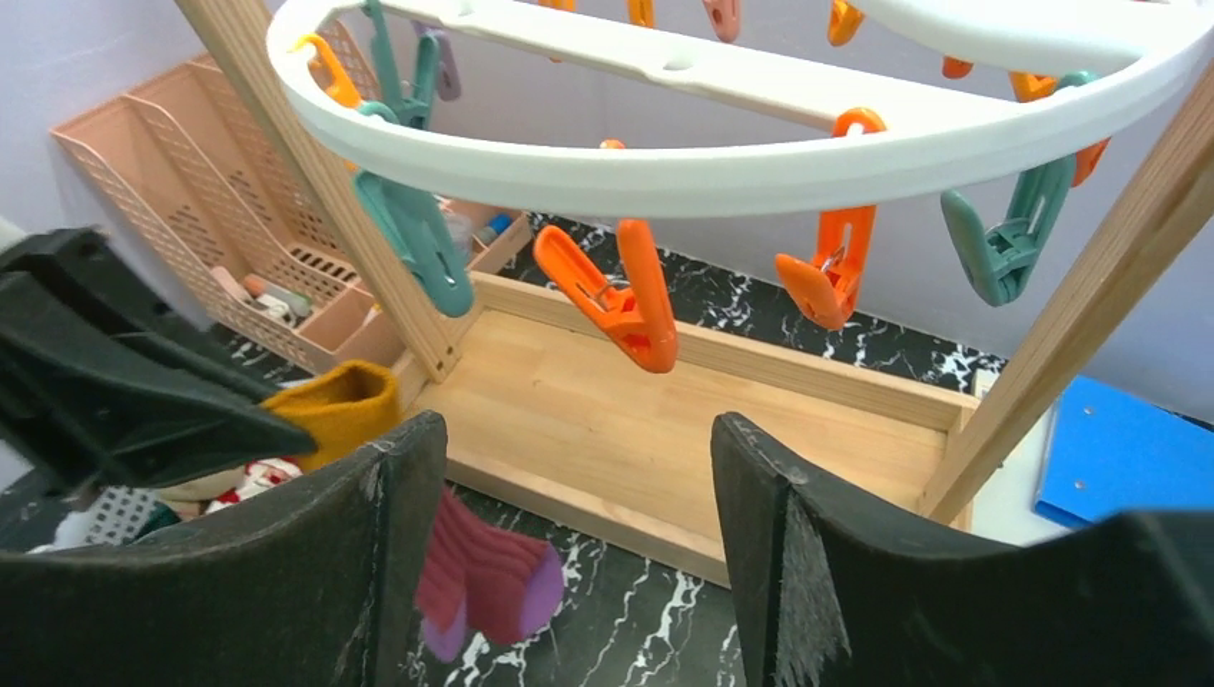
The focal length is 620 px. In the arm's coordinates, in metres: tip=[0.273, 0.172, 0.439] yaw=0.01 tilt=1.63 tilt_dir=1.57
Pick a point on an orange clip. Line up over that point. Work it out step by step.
Orange clip: pixel (823, 279)
Where the gripper would land: below the picture
Gap right in the picture ≈ 0.071 m
Gap up in the picture ≈ 0.047 m
Picture right, in the arm's axes = (cos(yaw), sin(yaw)) = (cos(0.01), sin(0.01)) = (1.000, 0.010)
Picture up, in the arm's axes = (-sin(yaw), cos(yaw)) = (-0.010, 1.000)
Move = gap right × picture right + gap up × picture up = 0.071 × (1.000, 0.010) + 0.047 × (-0.010, 1.000) = (0.071, 0.048) m
Goal = tip + move = (0.273, 0.172) + (0.071, 0.048) = (0.344, 0.220) m
Length of the move = √(0.071² + 0.048²) = 0.086 m
Lined up before the move (within 0.02 m)? 0.086 ≥ 0.02, so no
